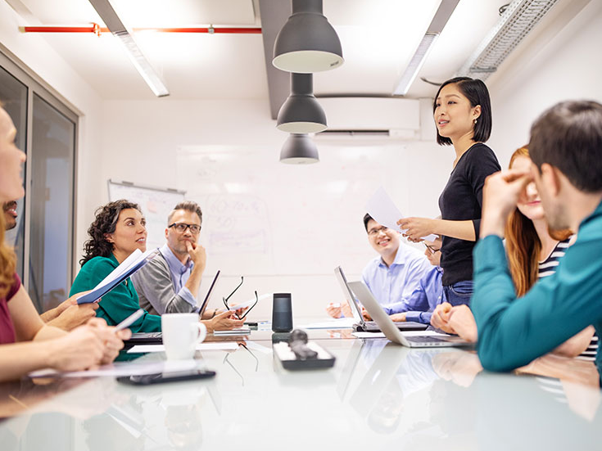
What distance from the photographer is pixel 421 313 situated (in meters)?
2.44

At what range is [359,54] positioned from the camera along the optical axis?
14.5ft

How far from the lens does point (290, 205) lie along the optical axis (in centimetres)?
534

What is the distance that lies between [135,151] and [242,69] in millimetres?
1473

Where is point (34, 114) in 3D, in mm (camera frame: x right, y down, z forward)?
(-2076, -869, 4151)

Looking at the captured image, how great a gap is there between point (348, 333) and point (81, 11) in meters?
3.07

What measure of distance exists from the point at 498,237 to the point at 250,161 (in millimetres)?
4526

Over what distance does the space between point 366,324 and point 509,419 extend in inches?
51.9

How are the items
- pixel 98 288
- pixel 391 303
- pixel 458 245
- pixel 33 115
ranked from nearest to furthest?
pixel 98 288 < pixel 458 245 < pixel 391 303 < pixel 33 115

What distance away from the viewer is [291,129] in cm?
303

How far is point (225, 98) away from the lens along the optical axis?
544 centimetres

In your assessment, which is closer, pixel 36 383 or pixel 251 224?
pixel 36 383

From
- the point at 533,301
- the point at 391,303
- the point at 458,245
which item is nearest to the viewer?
the point at 533,301

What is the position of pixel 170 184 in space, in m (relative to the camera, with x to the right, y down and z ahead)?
(-1.30, -0.41, 5.31)

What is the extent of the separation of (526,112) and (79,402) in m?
4.30

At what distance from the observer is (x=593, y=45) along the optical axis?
3.39 m

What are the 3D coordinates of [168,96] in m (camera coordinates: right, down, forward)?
(-1.29, -1.26, 5.20)

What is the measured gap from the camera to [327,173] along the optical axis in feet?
17.7

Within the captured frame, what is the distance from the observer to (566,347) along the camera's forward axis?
128 centimetres

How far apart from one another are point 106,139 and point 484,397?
17.0 feet

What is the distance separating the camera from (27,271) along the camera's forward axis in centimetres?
394

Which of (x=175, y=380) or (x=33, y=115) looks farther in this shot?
(x=33, y=115)

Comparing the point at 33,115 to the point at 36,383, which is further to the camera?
the point at 33,115
